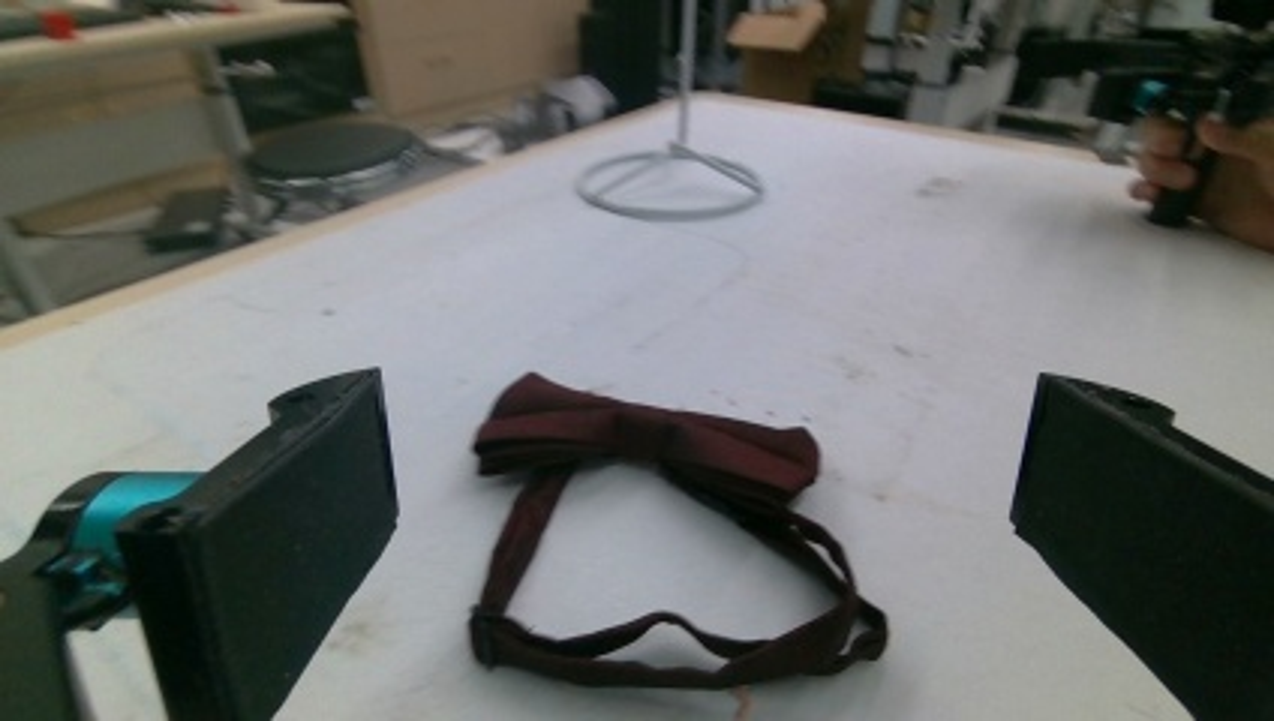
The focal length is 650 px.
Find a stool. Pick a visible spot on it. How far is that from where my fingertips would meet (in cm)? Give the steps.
Where the fingertips would meet: pixel (692, 403), depth ≈ 11.4 cm
Stool: pixel (329, 160), depth ≈ 115.6 cm
Ahead = object depth − fingertip depth = 115.6 − 11.4 = 104.2 cm
Right of the fingertips ≈ -55.9 cm
Down from the fingertips ≈ -36.4 cm
Total distance = √(ahead² + right² + down²) = √(104.2² + (-55.9)² + (-36.4)²) = 123.7 cm
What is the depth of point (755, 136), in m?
0.598
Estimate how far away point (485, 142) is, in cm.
273.0
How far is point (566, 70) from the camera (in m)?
3.379
